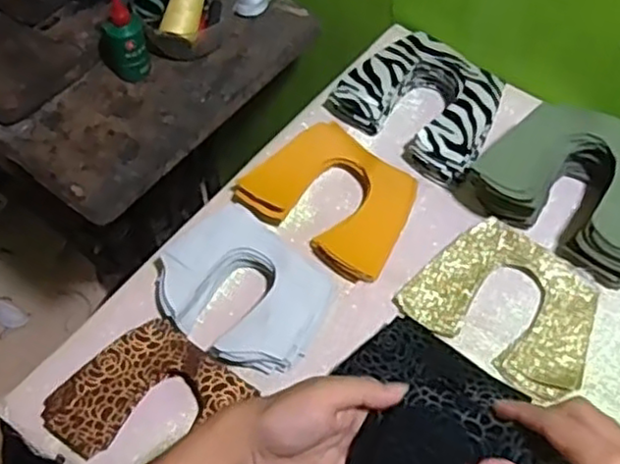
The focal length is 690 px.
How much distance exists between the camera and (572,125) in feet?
2.243

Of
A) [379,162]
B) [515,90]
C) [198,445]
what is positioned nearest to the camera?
[198,445]

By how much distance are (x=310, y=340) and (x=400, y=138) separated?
0.863 feet

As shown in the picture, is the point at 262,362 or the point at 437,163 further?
the point at 437,163

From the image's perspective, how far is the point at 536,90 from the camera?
30.80 inches

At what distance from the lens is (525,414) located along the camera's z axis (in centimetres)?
39.4

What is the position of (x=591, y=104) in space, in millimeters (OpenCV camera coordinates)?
(295, -136, 746)

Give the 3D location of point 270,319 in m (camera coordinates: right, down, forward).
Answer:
(-0.036, 0.077, 0.611)

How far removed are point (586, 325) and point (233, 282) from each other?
1.071 ft

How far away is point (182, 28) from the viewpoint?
783 mm

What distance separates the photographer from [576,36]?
714mm

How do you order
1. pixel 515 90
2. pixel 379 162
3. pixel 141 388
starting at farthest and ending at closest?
pixel 515 90
pixel 379 162
pixel 141 388

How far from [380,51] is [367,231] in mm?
220

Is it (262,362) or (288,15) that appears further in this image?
(288,15)

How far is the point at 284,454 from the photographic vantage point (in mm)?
413

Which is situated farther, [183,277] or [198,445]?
[183,277]

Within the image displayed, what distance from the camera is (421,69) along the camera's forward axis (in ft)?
2.512

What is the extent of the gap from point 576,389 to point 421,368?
138 millimetres

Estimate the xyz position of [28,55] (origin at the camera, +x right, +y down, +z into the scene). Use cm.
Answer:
(-33.9, -21.3, 79.8)

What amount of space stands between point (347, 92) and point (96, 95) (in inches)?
11.81

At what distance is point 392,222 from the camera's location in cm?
69.4

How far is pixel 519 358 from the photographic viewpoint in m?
0.631

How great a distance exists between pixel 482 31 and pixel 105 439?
585 mm
